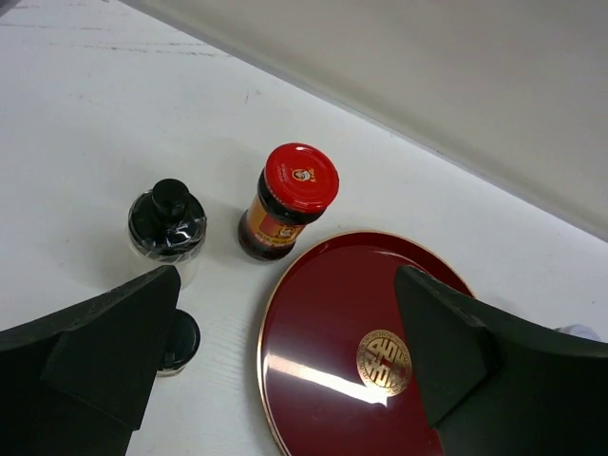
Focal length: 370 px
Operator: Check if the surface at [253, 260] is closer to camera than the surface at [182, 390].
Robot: No
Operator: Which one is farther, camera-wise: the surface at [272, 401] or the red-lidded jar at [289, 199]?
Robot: The surface at [272, 401], it's more distant.
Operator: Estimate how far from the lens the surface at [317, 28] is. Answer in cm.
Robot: About 50.6cm.
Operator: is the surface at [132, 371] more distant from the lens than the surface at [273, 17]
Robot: No
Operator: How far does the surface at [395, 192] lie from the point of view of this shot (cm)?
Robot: Approximately 52.8cm.
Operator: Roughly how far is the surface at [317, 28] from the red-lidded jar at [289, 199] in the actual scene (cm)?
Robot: Just about 32.9cm.
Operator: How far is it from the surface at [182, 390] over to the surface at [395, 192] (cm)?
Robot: Roughly 37.2cm in a straight line.
